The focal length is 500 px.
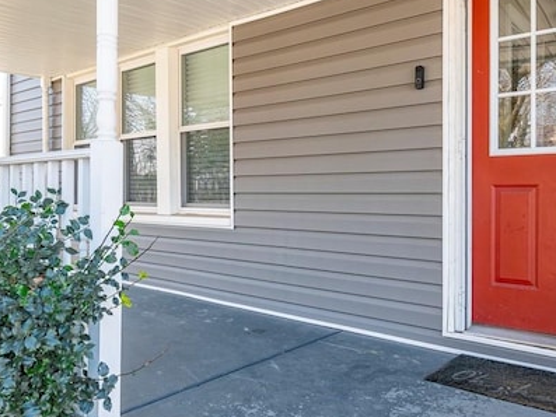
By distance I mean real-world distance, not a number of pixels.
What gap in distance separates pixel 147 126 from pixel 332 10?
2299mm

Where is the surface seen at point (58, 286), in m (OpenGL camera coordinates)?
(-0.71, -0.25, -1.63)

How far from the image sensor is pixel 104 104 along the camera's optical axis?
6.03 ft

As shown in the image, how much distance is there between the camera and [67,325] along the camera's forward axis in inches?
65.0

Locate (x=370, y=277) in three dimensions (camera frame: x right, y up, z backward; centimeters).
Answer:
(57, -43, -314)

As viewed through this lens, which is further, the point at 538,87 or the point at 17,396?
the point at 538,87

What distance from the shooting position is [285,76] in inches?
140

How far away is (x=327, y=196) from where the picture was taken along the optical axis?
3.35 metres

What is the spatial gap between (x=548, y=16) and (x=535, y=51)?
0.18 m

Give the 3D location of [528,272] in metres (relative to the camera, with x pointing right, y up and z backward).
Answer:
(1.31, -0.33, -2.63)

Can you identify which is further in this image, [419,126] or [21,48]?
[21,48]

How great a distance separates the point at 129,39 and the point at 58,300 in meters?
3.42

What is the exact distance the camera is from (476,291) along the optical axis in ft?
9.24

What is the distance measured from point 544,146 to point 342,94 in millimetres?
1231

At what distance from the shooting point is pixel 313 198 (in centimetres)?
342

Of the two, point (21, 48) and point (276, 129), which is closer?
point (276, 129)

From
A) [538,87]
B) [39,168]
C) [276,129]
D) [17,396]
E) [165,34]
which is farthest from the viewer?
[165,34]

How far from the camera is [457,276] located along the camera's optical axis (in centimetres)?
280

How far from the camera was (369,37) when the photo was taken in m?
3.07

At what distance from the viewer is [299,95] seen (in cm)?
347

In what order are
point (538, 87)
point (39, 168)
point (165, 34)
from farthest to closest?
point (165, 34) → point (538, 87) → point (39, 168)

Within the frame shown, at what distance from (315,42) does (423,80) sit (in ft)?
2.83

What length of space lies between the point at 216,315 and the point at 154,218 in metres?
1.34
